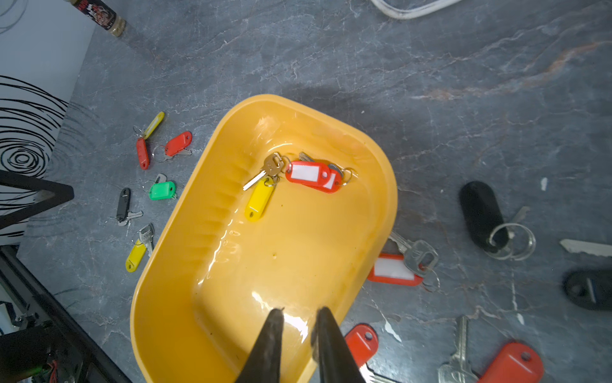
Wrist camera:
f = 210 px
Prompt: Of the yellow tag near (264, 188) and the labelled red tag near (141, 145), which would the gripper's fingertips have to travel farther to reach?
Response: the labelled red tag

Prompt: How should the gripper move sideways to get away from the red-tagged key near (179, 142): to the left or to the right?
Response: right

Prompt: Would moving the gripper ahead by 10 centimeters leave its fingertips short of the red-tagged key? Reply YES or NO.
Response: YES

